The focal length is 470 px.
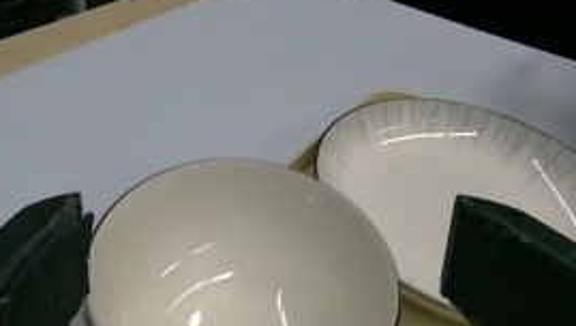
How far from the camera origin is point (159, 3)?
1.798 feet

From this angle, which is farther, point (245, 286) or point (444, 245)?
point (444, 245)

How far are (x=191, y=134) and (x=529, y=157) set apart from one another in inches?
9.12

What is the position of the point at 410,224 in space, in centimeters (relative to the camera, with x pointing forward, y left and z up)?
(29.6, -7.4, -3.8)

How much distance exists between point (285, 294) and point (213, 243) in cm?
4.2

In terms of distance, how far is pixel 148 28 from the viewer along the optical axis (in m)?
0.46

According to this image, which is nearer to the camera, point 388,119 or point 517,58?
point 388,119

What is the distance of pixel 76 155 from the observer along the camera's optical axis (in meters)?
0.29

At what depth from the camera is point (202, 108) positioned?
1.197 feet

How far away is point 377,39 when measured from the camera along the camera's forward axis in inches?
19.91

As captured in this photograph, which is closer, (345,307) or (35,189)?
(345,307)

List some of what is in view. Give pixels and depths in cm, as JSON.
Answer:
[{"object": "plate", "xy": [499, 164], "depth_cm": 34.6}, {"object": "bowl", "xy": [243, 288], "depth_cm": 21.9}]

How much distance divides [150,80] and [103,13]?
0.595ft

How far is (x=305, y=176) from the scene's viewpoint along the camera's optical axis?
216mm

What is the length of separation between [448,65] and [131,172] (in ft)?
1.09

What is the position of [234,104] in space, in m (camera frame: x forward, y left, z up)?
(0.378, 0.044, 0.048)

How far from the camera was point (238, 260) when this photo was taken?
8.69 inches

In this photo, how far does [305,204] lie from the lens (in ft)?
0.71
